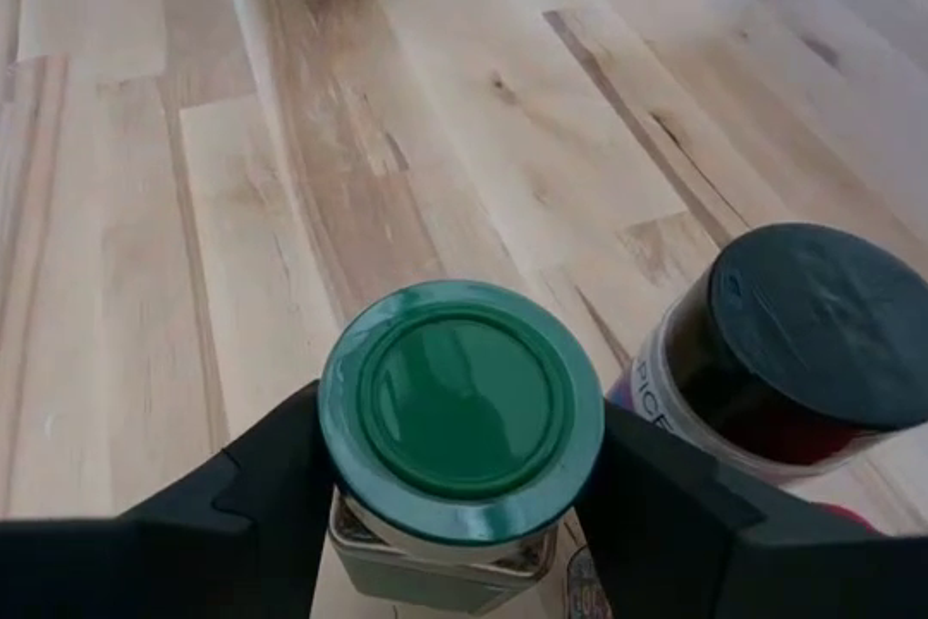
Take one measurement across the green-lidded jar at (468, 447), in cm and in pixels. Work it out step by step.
Real size ≈ 4.0 cm
Endpoints: (329, 447), (598, 447)
Size in the image = 598 − 329 = 269 px
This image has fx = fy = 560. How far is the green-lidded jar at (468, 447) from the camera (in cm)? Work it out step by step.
Depth = focal length × real size / size in the image = 560 × 4.0 / 269 = 8.3 cm
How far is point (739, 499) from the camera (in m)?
0.064
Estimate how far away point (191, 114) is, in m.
0.300
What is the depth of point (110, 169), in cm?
28.0
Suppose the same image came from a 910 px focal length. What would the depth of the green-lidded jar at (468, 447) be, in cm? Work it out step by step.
Depth = focal length × real size / size in the image = 910 × 4.0 / 269 = 13.5 cm
